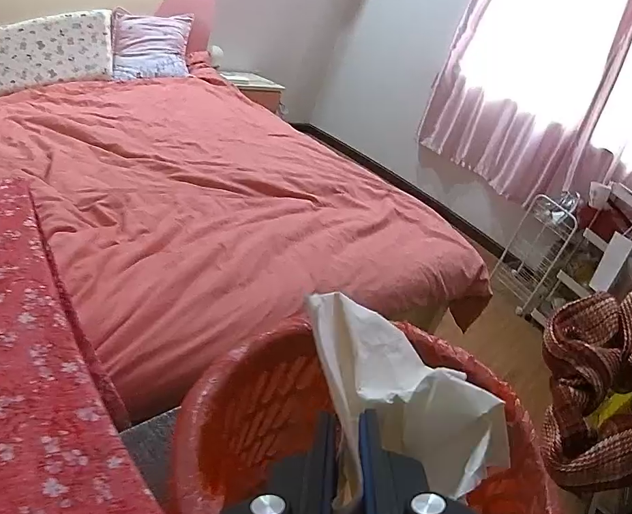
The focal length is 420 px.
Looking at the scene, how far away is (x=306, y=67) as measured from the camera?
2924mm

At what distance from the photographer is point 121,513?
6.34 inches

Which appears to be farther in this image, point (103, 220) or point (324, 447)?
point (103, 220)

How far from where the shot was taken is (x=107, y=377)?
0.511 metres

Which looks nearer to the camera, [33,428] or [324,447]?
[324,447]

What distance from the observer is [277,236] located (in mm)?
899

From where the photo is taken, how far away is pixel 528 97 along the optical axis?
2.025m

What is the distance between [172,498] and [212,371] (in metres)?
0.089

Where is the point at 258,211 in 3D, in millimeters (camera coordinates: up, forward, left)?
(110, 992, 138)

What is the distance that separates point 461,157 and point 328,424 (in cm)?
253.8

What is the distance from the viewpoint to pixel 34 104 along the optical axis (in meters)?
1.335

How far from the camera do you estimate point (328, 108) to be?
3118 millimetres

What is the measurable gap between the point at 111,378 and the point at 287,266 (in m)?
0.406

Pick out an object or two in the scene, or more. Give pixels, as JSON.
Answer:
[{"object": "orange bin", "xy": [228, 425]}]

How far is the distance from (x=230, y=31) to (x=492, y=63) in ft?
5.201

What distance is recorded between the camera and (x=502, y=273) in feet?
6.890

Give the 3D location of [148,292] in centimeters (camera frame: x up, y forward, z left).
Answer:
(-5.1, 65.3, 27.6)

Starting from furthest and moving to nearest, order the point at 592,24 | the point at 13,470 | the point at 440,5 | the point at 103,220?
1. the point at 440,5
2. the point at 592,24
3. the point at 103,220
4. the point at 13,470
